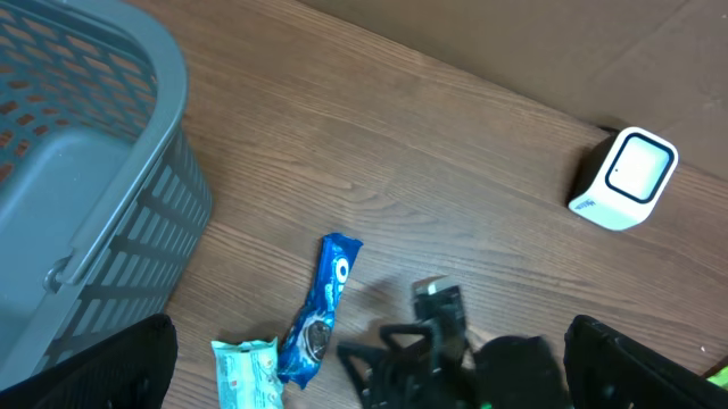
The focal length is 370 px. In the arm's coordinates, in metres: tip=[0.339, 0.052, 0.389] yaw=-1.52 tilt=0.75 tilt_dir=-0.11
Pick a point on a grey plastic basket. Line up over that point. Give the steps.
Grey plastic basket: at (107, 200)
Where the gripper would land: (320, 317)
Error right in the picture ~ -0.135 m
Error up in the picture ~ 0.067 m
Picture right, in the arm's axes = (cos(yaw), sin(yaw)) = (cos(-1.52), sin(-1.52)) = (0.051, -0.999)
Picture up, in the arm's axes = (-sin(yaw), cos(yaw)) = (0.999, 0.051)
Move = error right * picture right + error up * picture up = -0.135 * (0.051, -0.999) + 0.067 * (0.999, 0.051) = (0.060, 0.138) m
Target = tip + move = (0.339, 0.052) + (0.060, 0.138) = (0.399, 0.190) m
Length of the move = sqrt(0.060**2 + 0.138**2) = 0.150 m
Lined up before moving (within 0.02 m)? 0.150 >= 0.02, so no
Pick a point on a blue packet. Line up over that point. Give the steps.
Blue packet: at (309, 335)
Where the gripper would land: (320, 317)
Error right in the picture ~ -0.012 m
Error up in the picture ~ -0.021 m
Picture right, in the arm's axes = (cos(yaw), sin(yaw)) = (cos(-1.52), sin(-1.52)) = (0.051, -0.999)
Picture up, in the arm's axes = (-sin(yaw), cos(yaw)) = (0.999, 0.051)
Move = error right * picture right + error up * picture up = -0.012 * (0.051, -0.999) + (-0.021) * (0.999, 0.051) = (-0.022, 0.011) m
Target = tip + move = (0.339, 0.052) + (-0.022, 0.011) = (0.317, 0.063) m
Length of the move = sqrt((-0.022)**2 + 0.011**2) = 0.025 m
Lined up before moving (within 0.02 m)? 0.025 >= 0.02, so no
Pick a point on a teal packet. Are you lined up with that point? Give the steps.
Teal packet: at (246, 361)
Where the gripper would land: (320, 317)
Error right in the picture ~ -0.082 m
Error up in the picture ~ -0.049 m
Picture right, in the arm's axes = (cos(yaw), sin(yaw)) = (cos(-1.52), sin(-1.52)) = (0.051, -0.999)
Picture up, in the arm's axes = (-sin(yaw), cos(yaw)) = (0.999, 0.051)
Move = error right * picture right + error up * picture up = -0.082 * (0.051, -0.999) + (-0.049) * (0.999, 0.051) = (-0.053, 0.079) m
Target = tip + move = (0.339, 0.052) + (-0.053, 0.079) = (0.286, 0.131) m
Length of the move = sqrt((-0.053)**2 + 0.079**2) = 0.095 m
Lined up (within 0.02 m)? 0.095 >= 0.02, so no
